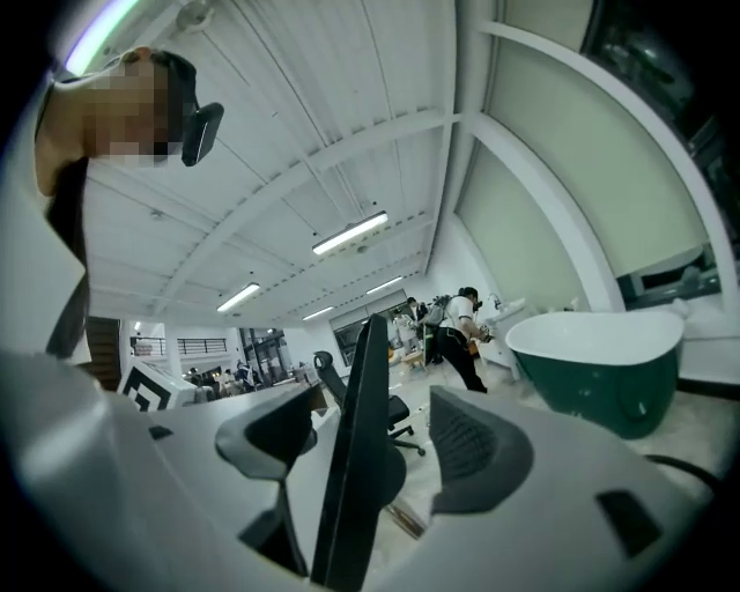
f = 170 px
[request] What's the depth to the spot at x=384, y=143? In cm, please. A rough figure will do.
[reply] Approx. 151 centimetres.
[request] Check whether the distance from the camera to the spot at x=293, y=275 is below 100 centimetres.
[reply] No.
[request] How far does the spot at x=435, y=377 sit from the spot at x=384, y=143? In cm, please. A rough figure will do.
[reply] Approx. 356 centimetres.
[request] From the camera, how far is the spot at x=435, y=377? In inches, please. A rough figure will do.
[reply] Approx. 115 inches.
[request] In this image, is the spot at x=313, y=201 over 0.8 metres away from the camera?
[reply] Yes.
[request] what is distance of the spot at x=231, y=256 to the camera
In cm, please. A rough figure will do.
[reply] Approx. 218 centimetres.
